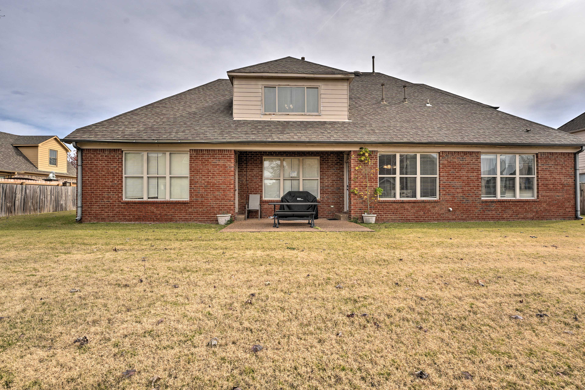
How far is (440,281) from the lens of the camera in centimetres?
379

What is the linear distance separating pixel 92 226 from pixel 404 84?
15.7 m

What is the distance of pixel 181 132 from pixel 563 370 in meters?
11.2

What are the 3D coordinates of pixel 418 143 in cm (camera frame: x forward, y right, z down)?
(1043, 473, -195)

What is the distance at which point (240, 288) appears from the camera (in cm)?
355

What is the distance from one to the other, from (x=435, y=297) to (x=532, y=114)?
44814mm

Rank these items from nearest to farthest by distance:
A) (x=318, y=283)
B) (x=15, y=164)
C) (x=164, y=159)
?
(x=318, y=283)
(x=164, y=159)
(x=15, y=164)

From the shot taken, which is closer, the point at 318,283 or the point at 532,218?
the point at 318,283

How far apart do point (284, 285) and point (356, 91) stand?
507 inches

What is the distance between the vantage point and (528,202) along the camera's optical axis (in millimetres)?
11156

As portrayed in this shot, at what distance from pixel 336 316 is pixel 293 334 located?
56cm

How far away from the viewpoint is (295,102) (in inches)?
465

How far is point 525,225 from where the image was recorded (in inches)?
377

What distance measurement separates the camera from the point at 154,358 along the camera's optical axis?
206 cm

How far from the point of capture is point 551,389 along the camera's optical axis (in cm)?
174

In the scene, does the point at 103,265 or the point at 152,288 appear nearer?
the point at 152,288

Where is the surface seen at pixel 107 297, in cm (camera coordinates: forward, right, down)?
(323, -216, 119)

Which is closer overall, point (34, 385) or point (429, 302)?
point (34, 385)

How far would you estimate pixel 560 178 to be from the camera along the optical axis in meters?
11.2

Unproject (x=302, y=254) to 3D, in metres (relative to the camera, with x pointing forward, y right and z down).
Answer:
(5.38, 0.18, 1.15)

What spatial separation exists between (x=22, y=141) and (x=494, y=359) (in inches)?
1359

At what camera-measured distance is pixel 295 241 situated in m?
6.66

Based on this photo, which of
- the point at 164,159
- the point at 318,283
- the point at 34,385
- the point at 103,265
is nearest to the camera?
the point at 34,385
